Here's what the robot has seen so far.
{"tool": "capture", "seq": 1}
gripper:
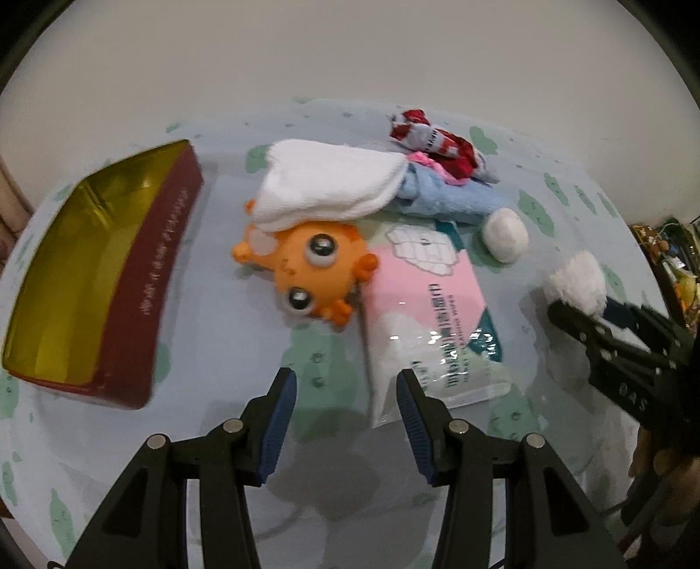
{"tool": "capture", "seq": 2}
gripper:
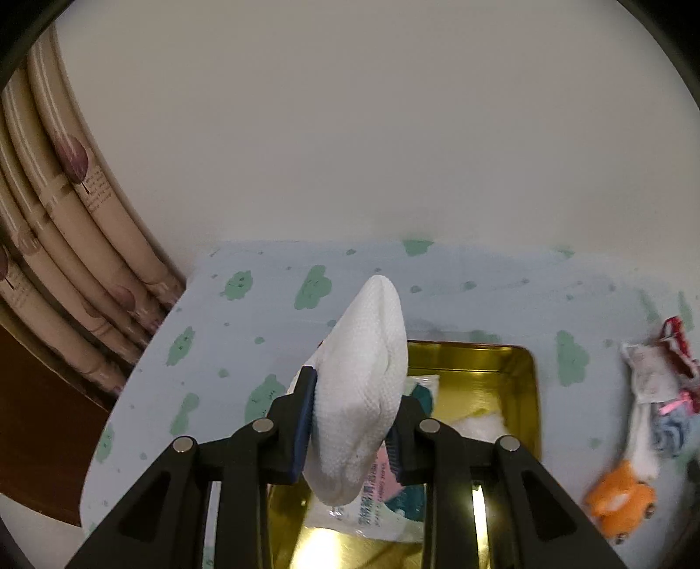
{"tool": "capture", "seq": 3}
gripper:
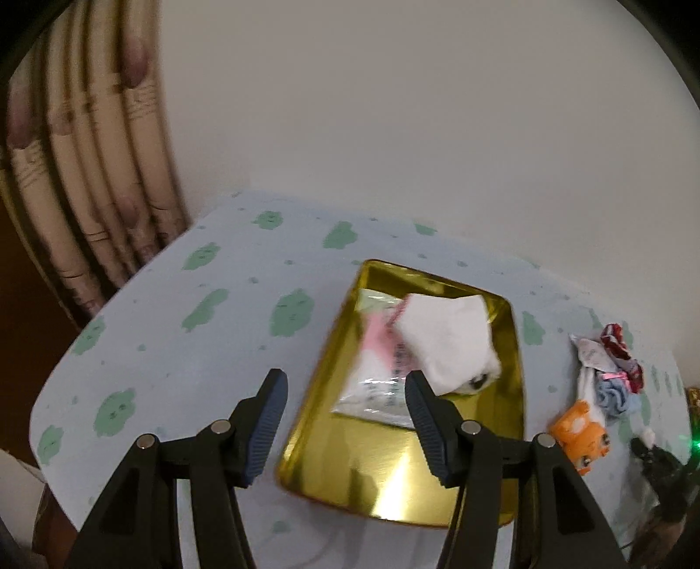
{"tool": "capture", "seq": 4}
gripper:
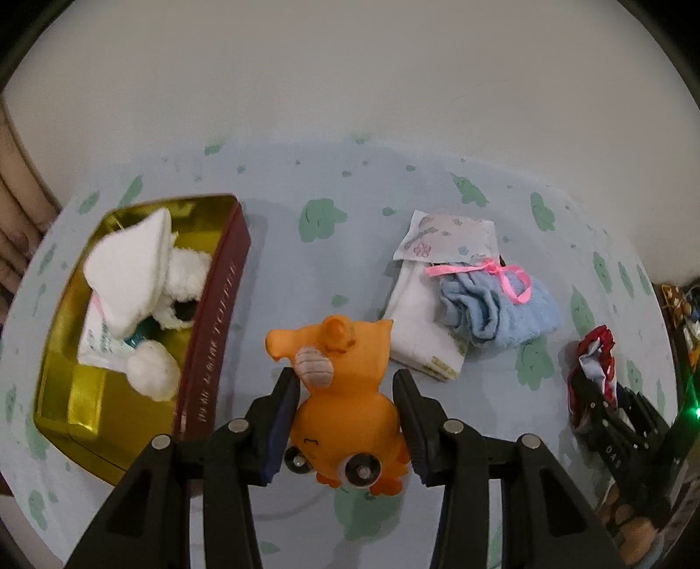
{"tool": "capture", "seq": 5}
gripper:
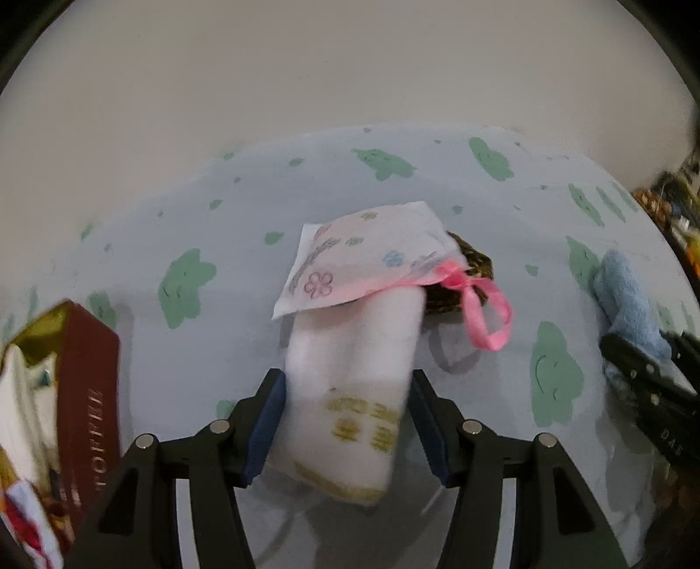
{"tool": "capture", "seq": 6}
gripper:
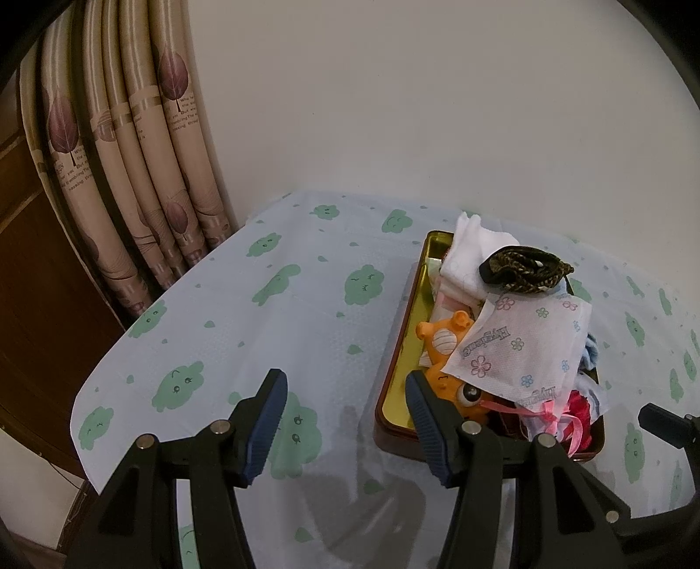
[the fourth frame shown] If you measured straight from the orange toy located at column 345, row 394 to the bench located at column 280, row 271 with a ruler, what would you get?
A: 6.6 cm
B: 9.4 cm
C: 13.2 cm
C

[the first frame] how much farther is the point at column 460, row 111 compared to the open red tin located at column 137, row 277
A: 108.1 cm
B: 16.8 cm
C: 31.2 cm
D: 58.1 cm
B

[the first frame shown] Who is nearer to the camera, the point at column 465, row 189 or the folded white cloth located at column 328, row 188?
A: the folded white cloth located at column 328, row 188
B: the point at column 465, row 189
A

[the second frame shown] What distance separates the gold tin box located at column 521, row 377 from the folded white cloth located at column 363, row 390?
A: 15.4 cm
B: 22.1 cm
A

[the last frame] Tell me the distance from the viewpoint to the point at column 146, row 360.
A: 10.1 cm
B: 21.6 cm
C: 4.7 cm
B

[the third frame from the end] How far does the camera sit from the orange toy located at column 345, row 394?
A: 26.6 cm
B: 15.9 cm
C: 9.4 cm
C

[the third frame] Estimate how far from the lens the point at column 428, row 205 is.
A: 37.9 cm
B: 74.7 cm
A

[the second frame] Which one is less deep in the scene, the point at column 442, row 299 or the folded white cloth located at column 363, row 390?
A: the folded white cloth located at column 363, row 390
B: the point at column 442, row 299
A

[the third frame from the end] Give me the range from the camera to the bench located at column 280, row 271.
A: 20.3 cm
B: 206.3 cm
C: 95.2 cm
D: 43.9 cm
A

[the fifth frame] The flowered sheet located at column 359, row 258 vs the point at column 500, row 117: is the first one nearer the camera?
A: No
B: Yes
B

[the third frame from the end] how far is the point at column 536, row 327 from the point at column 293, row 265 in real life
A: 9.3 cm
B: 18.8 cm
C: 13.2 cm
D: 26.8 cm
B

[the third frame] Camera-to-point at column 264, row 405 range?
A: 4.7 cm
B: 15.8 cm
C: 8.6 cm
C

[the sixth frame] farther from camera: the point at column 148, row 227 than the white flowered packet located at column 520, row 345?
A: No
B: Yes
B

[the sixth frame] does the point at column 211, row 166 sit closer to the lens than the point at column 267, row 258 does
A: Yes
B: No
B

